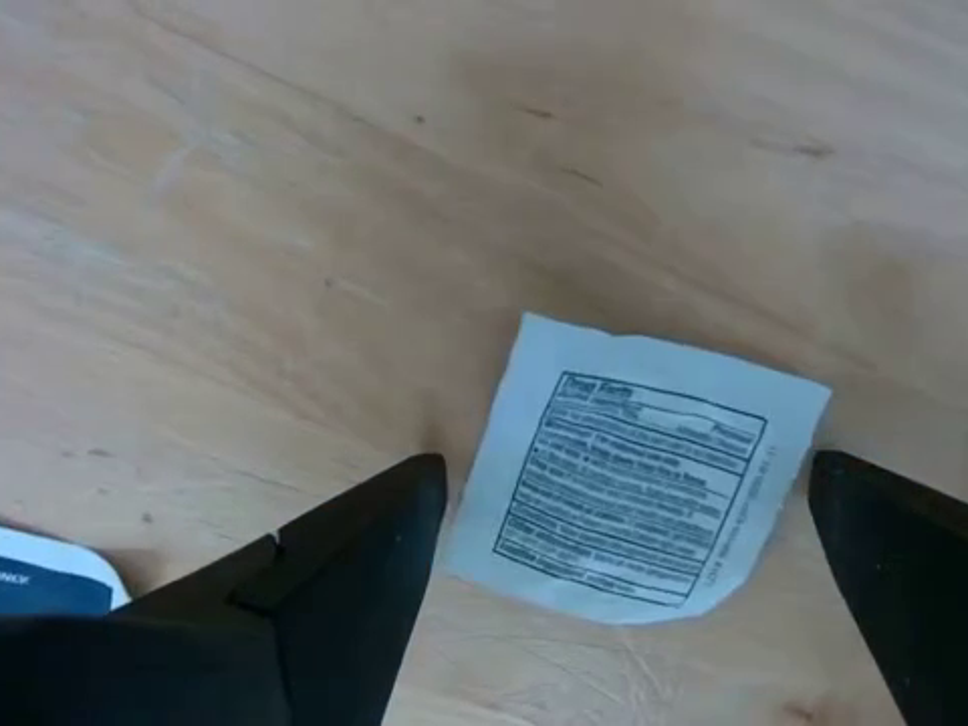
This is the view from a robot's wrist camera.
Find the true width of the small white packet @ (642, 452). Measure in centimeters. 4.5 centimeters
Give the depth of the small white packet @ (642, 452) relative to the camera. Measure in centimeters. 9.3 centimeters
